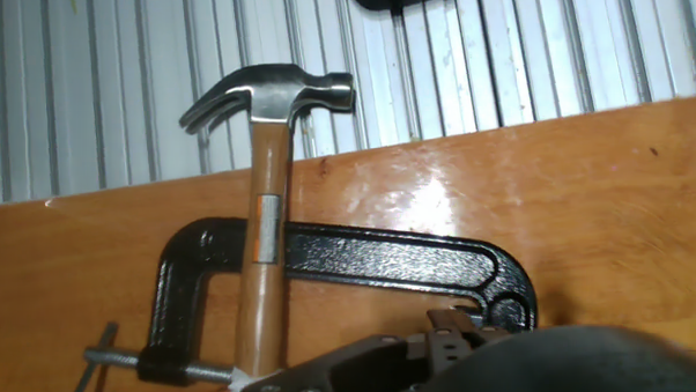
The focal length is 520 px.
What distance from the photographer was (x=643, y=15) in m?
0.422

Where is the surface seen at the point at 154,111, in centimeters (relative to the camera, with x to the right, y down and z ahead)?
(-16.9, -7.3, 46.1)

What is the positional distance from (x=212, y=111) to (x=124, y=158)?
0.097m

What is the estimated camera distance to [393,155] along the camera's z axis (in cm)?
42.9

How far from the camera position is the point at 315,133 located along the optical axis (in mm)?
442

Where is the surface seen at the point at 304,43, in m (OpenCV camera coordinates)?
(-0.037, -0.131, 0.453)

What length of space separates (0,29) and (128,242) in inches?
9.42

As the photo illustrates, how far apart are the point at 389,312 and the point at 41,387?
295mm

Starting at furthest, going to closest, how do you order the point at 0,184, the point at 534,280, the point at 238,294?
the point at 0,184
the point at 238,294
the point at 534,280

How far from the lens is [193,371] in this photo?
400mm

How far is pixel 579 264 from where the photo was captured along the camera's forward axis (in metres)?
0.401

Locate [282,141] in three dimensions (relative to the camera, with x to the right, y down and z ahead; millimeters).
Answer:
(-52, -43, 416)

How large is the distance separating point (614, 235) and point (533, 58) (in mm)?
155

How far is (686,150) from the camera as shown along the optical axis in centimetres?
40.2

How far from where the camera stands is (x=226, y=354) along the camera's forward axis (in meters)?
0.423

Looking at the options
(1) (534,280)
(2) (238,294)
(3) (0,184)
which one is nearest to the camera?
(1) (534,280)

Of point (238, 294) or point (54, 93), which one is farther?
point (54, 93)

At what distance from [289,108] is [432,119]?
118 millimetres

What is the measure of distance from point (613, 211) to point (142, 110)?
39.9 cm

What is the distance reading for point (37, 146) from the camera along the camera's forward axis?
46.9cm

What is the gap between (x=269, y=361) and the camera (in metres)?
0.377

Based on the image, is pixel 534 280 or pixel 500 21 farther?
pixel 500 21
